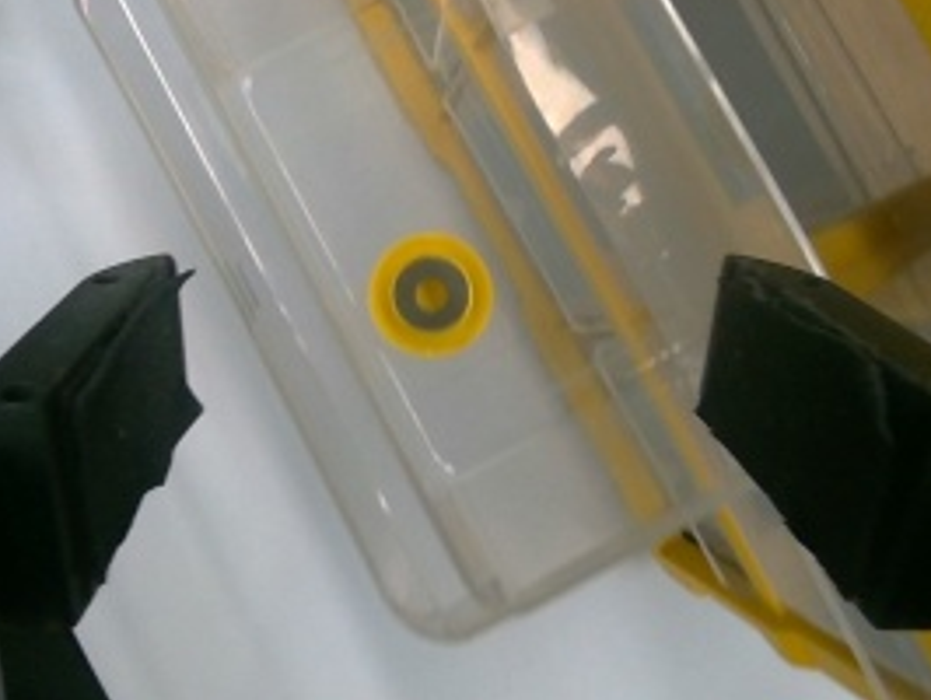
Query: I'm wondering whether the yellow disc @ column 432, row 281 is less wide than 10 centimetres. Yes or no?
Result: Yes.
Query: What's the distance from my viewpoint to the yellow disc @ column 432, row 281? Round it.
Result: 40 centimetres.
